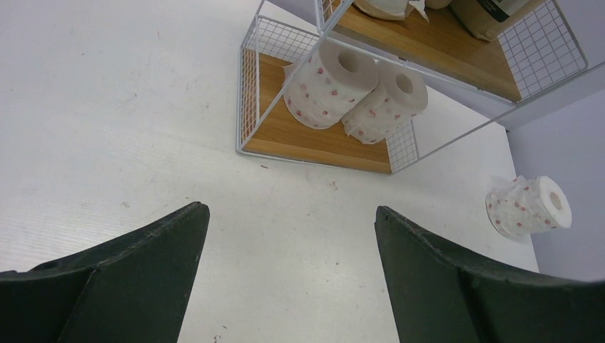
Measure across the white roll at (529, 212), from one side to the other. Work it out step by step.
Actual span ≈ 11.8 cm
Edges: (524, 178), (532, 233)
Span in pixels = √((532 - 524)² + (233 - 178)²) = 56 px
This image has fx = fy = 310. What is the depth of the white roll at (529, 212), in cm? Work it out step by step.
Depth = focal length · actual span / span in pixels = 310 · 11.8 / 56 = 65.3 cm
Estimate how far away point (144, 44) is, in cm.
44.9
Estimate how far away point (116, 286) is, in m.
0.077
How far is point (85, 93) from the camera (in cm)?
38.8
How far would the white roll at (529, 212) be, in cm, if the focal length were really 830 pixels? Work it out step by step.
Depth = focal length · actual span / span in pixels = 830 · 11.8 / 56 = 174.9 cm
